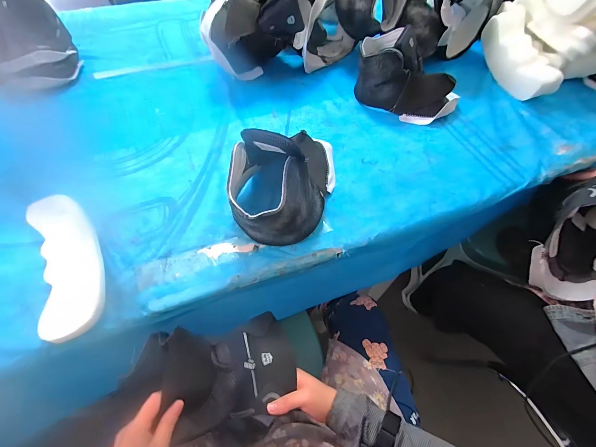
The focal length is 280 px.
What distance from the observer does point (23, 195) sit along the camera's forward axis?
1.852 feet

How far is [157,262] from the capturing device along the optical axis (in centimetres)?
49.0

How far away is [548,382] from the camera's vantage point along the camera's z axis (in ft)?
2.168

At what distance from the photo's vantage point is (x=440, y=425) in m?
1.217

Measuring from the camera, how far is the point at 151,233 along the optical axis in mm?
524

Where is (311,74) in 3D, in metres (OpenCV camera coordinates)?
(0.039, -0.425, 0.804)

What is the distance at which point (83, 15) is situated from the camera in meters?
1.024

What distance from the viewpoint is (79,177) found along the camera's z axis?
0.583 m

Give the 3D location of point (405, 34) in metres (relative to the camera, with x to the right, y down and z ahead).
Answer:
(0.241, -0.424, 0.635)

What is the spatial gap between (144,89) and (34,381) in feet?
2.303

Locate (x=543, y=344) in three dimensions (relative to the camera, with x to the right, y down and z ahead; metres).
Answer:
(0.572, 0.282, 0.657)

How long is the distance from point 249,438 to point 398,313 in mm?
941

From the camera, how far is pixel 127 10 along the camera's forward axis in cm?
104.9

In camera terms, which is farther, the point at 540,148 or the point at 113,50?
the point at 113,50

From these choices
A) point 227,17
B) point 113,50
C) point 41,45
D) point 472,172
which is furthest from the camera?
point 113,50

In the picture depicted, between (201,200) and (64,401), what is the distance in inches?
15.93

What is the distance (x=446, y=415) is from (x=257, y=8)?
1.595m

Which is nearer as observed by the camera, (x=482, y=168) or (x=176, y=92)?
(x=482, y=168)

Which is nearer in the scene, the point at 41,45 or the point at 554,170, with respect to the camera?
the point at 554,170

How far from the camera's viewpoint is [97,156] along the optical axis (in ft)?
2.040

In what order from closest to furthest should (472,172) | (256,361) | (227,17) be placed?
(256,361) → (472,172) → (227,17)

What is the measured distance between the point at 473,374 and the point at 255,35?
1.317 m

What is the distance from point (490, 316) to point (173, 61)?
1.156 metres
